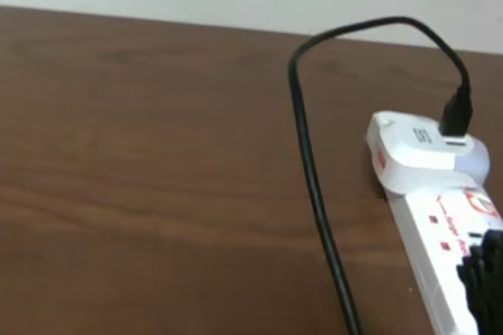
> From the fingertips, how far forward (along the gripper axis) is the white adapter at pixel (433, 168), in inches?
Roughly 8.1 in.
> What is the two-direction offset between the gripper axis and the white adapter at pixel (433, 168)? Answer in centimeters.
Move the gripper 14.5 cm right and 10.2 cm down.
